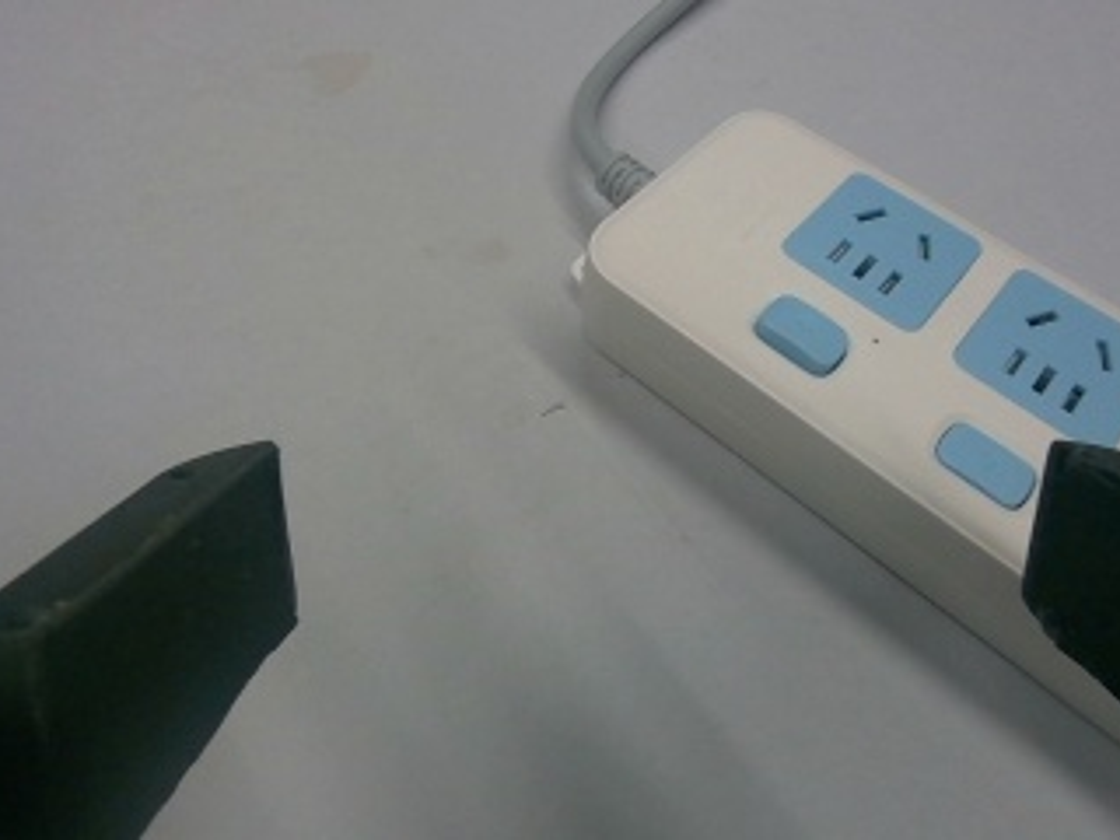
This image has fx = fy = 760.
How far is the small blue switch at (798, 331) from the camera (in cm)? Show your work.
Physical size ≈ 1.8 cm
Opposite edges: (765, 309), (840, 359)
Size in pixels = √((840 − 765)² + (359 − 309)²) = 90 px
Depth = focal length × physical size ÷ size in pixels = 760 × 1.8 ÷ 90 = 15.2 cm
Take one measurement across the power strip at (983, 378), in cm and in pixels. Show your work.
Physical size ≈ 7.5 cm
Opposite edges: (872, 554), (1052, 270)
Size in pixels = √((1052 − 872)² + (554 − 270)²) = 336 px
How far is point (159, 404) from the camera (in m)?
0.175
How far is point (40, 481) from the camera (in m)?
0.164
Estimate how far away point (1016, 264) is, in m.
0.167
